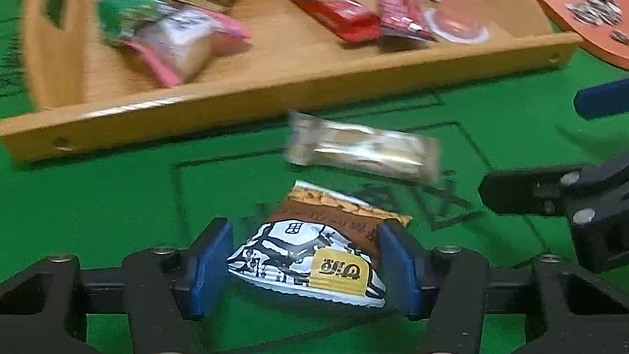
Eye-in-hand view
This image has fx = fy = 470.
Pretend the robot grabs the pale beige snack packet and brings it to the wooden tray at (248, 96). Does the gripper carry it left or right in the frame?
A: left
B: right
A
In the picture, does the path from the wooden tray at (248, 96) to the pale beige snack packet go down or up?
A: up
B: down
B
